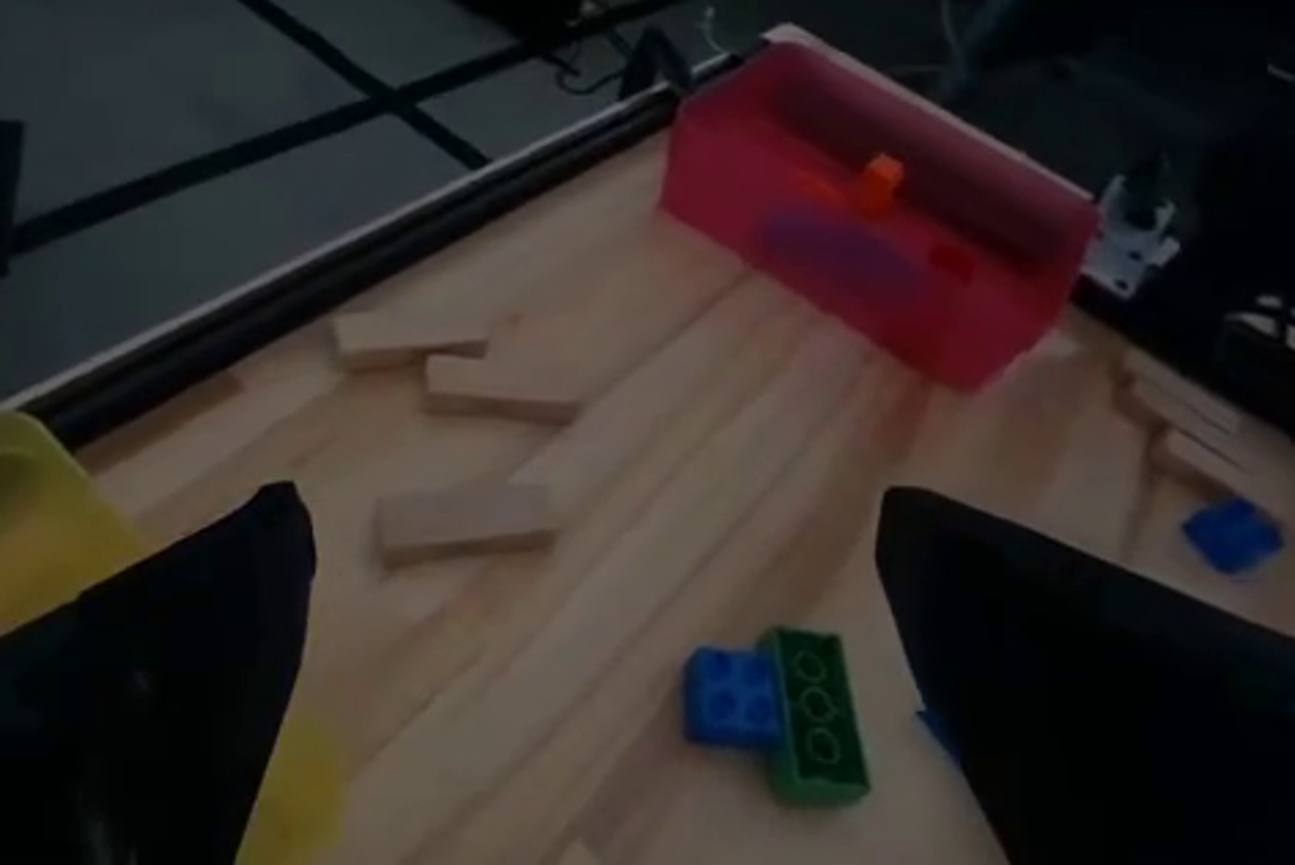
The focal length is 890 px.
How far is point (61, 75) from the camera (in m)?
1.931
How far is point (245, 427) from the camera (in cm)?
40.3
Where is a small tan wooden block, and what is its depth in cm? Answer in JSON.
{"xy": [377, 339], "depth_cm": 44.0}
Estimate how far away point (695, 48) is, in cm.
273.7
